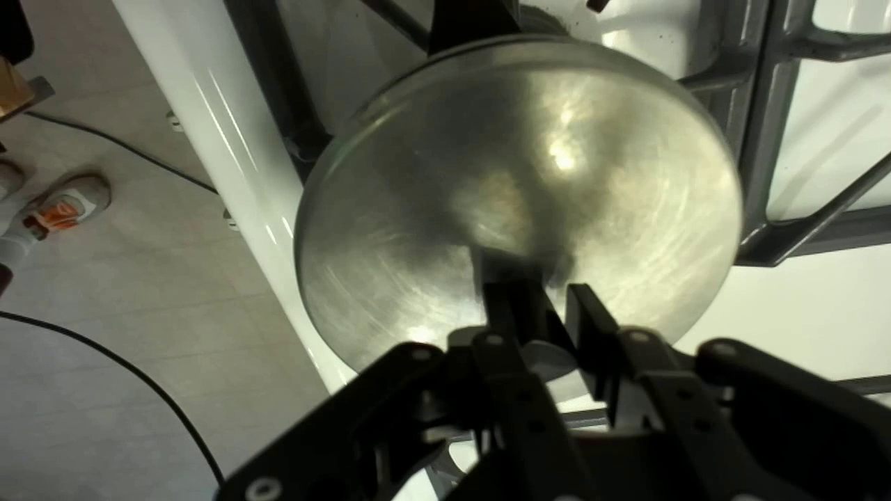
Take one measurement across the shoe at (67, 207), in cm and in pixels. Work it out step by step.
Physical span ≈ 10.8 cm
Edges: (57, 186), (76, 225)
Apparent span = √((76 − 57)² + (225 − 186)²) = 43 px
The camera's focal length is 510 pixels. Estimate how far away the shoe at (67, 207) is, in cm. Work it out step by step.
Distance = focal length × physical span ÷ apparent span = 510 × 10.8 ÷ 43 = 128.1 cm
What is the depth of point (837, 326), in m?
0.37
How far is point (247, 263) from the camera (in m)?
1.53
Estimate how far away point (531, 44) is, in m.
0.13
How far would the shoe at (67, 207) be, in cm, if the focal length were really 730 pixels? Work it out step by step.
Distance = focal length × physical span ÷ apparent span = 730 × 10.8 ÷ 43 = 183.3 cm
